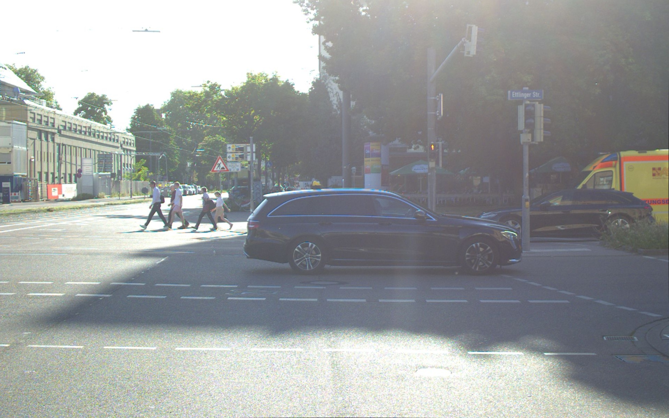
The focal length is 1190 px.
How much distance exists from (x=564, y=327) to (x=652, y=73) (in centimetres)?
3035

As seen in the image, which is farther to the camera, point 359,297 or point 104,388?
point 359,297

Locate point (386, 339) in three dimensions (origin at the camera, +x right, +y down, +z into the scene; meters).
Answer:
(0.57, 1.41, 12.58)

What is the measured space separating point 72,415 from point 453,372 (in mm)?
3592

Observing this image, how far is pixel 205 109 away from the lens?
259 ft

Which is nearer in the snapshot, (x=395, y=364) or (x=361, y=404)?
(x=361, y=404)

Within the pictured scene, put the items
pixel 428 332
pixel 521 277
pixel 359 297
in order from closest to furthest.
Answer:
pixel 428 332
pixel 359 297
pixel 521 277

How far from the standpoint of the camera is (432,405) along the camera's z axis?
8.71 m

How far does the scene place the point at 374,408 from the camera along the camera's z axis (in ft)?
28.3

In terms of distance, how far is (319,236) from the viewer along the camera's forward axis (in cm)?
2045

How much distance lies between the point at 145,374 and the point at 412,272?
11.7 meters

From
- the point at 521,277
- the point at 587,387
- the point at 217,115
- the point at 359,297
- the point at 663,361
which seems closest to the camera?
the point at 587,387

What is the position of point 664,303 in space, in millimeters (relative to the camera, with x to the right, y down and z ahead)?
(4526, 1346, 16282)

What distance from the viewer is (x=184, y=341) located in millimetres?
11989

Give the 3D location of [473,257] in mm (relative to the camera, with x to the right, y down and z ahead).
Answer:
(2409, 905, 20417)

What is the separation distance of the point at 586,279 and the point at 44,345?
35.5 ft

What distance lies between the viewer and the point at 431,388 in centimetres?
951

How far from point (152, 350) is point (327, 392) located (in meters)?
2.68

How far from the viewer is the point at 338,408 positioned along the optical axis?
8544 mm

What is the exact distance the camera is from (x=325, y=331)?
42.9ft

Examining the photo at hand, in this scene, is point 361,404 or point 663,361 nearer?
point 361,404

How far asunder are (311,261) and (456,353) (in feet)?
29.6

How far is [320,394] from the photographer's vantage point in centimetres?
905
